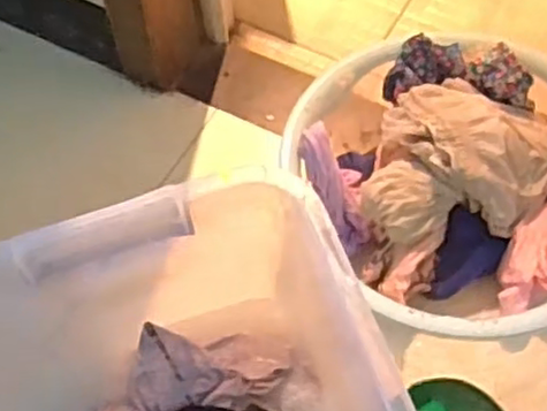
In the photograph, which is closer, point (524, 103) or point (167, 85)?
point (524, 103)

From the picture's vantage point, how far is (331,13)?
3.758 ft

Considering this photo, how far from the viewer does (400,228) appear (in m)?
0.822

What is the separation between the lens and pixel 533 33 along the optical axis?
108.9 cm

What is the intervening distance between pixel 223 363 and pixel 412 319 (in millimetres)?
186

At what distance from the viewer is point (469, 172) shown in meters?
0.811

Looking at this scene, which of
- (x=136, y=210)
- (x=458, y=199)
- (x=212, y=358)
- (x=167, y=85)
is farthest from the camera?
(x=167, y=85)

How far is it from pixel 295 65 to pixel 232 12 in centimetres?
12.3

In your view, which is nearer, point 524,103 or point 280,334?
point 280,334

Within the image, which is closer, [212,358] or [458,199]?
[212,358]

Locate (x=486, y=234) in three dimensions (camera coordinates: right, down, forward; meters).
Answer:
(0.240, 0.032, 0.874)

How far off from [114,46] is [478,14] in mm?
515

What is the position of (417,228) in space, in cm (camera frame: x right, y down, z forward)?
(15.3, 2.4, 82.6)

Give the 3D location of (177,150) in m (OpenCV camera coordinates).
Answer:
(-0.124, -0.072, 1.020)

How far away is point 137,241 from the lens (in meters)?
0.650

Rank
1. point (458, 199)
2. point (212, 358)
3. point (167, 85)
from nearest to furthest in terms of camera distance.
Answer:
1. point (212, 358)
2. point (458, 199)
3. point (167, 85)

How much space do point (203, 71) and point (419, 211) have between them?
15.55 inches

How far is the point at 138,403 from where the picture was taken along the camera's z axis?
731mm

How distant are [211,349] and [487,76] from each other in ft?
1.446

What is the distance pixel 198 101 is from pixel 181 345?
1.383 ft

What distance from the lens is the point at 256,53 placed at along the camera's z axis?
1088 mm

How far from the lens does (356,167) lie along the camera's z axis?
0.938 m

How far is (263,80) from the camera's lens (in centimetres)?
109.2
